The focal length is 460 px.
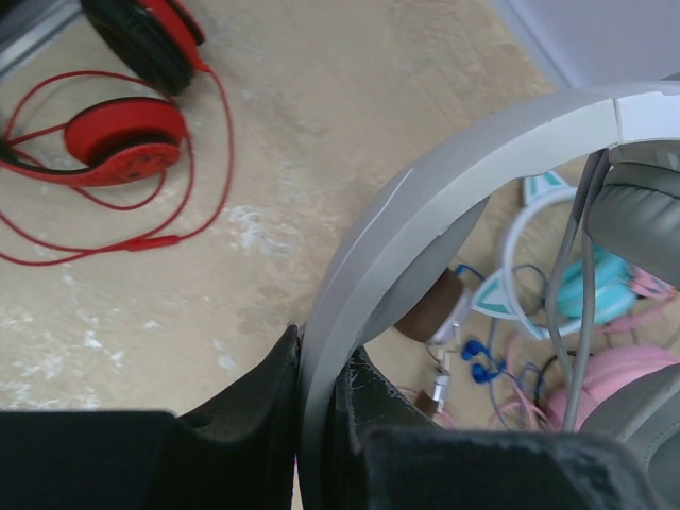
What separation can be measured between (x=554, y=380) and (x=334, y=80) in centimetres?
40.0

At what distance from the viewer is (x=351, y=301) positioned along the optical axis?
0.096 metres

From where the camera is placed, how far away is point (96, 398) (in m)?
0.391

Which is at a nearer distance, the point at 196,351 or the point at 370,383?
the point at 370,383

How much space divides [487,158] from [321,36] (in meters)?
0.391

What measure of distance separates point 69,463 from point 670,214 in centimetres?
13.6

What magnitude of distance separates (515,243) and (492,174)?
1.400 feet

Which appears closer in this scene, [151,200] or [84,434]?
[84,434]

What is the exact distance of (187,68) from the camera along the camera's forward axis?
34.9cm

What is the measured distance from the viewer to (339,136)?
0.438 metres

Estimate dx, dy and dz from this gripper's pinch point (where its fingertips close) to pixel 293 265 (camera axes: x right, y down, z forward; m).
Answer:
(-0.039, -0.017, 0.282)

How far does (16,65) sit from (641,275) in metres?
0.580

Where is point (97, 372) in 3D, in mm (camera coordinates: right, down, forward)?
(-207, 100, 390)

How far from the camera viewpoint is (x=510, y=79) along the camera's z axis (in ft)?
1.586

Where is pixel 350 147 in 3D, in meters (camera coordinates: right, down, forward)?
(0.010, -0.104, 0.441)

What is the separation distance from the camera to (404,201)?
0.324 ft

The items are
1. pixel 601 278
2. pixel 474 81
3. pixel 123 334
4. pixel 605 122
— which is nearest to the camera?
pixel 605 122

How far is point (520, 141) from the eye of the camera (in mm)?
90

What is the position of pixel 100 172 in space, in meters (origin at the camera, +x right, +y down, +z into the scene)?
(-0.171, -0.059, 0.330)

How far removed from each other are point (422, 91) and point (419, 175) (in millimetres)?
391

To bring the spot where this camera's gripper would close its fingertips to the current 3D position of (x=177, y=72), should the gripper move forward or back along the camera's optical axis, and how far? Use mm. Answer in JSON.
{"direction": "forward", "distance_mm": 196}

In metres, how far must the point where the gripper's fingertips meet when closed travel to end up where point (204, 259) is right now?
0.287

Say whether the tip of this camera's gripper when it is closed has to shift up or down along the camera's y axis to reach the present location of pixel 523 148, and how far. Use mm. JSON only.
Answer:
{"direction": "up", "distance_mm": 48}

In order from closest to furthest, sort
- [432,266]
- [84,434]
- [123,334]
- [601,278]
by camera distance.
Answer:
1. [84,434]
2. [432,266]
3. [123,334]
4. [601,278]

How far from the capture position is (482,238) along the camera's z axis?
1.568ft

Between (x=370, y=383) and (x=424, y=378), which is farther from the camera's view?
(x=424, y=378)

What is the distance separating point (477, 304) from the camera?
1.452ft
